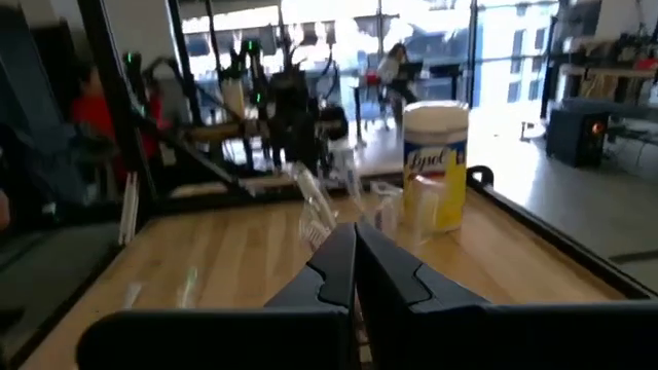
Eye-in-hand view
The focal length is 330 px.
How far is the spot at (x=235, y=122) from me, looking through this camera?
It's about 179.4 cm away.
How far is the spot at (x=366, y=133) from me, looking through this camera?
It's about 370.0 cm away.
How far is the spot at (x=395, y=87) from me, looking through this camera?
It's about 373.1 cm away.
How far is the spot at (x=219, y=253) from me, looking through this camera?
It's about 57.3 cm away.
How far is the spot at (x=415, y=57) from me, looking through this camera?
It's about 408.8 cm away.
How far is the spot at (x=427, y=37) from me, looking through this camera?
It's about 400.2 cm away.
